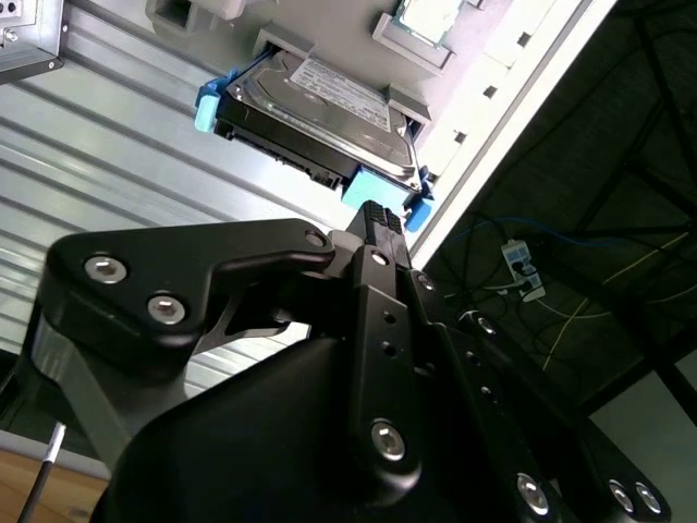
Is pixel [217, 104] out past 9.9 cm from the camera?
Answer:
Yep
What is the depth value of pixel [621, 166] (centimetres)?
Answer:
116.8 cm, roughly.
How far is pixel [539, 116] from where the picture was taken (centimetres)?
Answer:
It's roughly 112.2 cm from the lens.
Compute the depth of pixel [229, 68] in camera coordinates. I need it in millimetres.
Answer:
Depth: 321 mm.
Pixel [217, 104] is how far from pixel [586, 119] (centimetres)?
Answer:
I'd say 119.4 cm.
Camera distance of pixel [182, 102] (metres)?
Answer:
Approximately 0.340 m.
